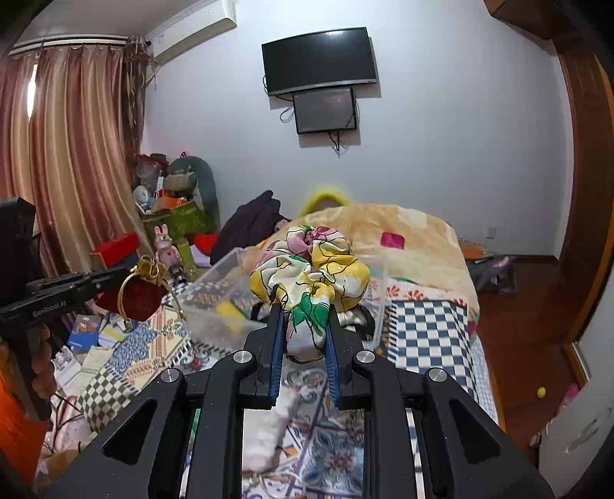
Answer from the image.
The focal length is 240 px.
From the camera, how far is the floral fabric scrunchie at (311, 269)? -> It's about 13.1 cm away.
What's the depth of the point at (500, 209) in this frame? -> Approximately 128.0 cm.
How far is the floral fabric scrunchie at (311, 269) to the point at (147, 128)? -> They're about 255.3 cm apart.
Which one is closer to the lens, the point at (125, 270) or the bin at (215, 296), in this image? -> It looks like the point at (125, 270) is nearer.
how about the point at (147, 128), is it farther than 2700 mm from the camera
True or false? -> False.
